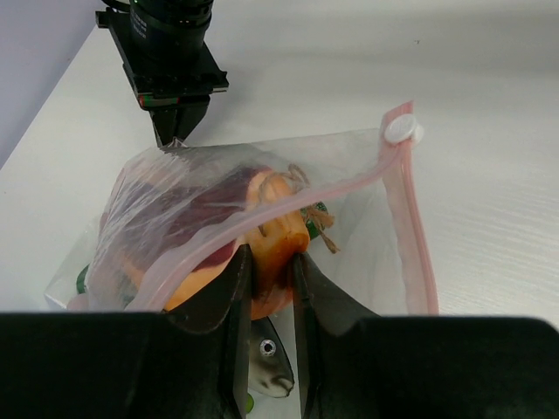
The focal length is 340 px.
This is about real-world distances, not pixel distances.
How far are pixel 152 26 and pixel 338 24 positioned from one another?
19.6cm

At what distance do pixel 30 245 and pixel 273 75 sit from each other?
353 millimetres

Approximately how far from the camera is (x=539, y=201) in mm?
223

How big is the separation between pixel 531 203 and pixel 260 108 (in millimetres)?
245

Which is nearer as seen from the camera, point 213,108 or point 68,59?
point 213,108

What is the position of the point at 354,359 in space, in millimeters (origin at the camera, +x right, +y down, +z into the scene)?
(10, 20, 47)

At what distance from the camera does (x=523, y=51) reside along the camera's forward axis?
0.871ft

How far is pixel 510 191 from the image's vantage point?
23.2 centimetres

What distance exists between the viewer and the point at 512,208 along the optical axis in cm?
22.8

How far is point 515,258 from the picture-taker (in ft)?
0.710

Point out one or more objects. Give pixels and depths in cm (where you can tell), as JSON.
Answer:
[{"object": "pink zip strip", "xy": [410, 228], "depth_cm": 24.8}, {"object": "fake food", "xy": [281, 236], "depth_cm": 12.9}, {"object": "grey toy fish", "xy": [265, 353]}]

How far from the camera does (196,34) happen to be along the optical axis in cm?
25.9

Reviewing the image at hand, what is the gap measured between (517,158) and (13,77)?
0.632 m

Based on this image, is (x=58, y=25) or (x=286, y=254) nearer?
(x=286, y=254)

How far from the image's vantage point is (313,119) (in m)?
0.318

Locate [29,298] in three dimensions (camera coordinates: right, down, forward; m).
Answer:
(-0.280, 0.095, 0.374)

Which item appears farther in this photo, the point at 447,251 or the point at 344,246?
the point at 344,246

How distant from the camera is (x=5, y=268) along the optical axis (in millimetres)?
410
